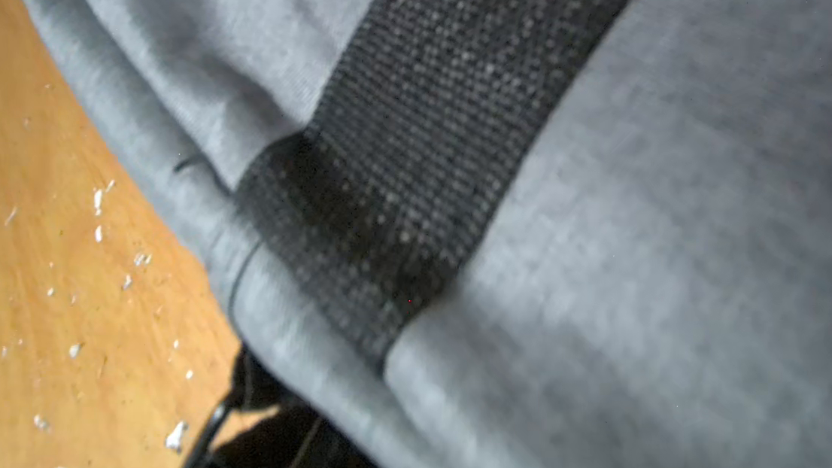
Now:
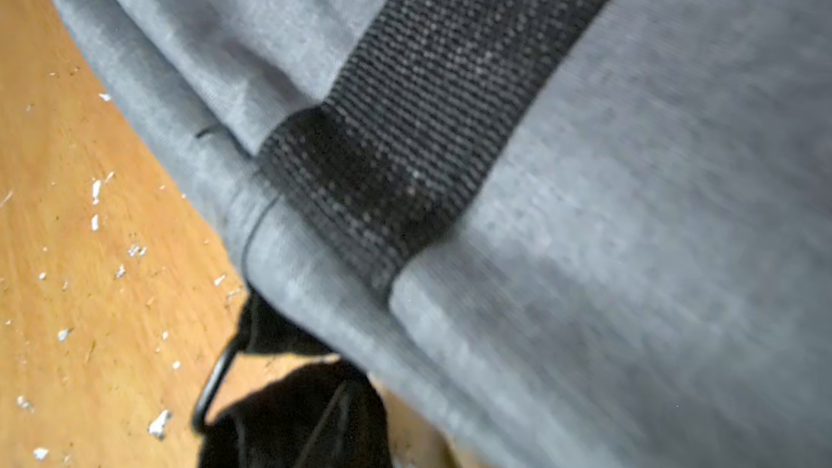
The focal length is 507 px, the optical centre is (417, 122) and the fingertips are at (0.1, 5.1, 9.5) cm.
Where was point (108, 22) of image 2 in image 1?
[85, 37]
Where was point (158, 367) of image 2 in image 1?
[171, 378]
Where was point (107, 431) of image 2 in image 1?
[124, 447]
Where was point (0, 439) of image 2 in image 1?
[19, 461]
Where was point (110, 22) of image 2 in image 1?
[87, 38]
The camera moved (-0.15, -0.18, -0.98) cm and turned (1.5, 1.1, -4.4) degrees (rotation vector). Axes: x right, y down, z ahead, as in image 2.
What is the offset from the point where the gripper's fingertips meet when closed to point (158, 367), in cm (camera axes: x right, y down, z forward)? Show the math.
In image 1: (171, 378)
Lens distortion: small
Without the rotation = (171, 378) rotated by (-1.5, -1.1, 4.4) degrees = (136, 377)
Shift in x = 136 - 158 = -22 px
Pixels from centre = 136 - 417 = -281 px
Depth = (focal length · move right - pixels from centre · move ahead) / shift = (507 · (-0.15) - (-281) · (-0.98)) / (-22) = (-76.05 - 275.38) / (-22) = -351.43 / (-22) = 16.0 cm
Right of the camera ≈ -8.2 cm
Down from the camera ≈ 7.2 cm
From the fingertips = (right, down, depth) - fingertips = (-8.2, 7.2, 16.0) - (0.1, 5.1, 9.5) = (-8.3, 2.1, 6.5) cm
Between the fingers? no
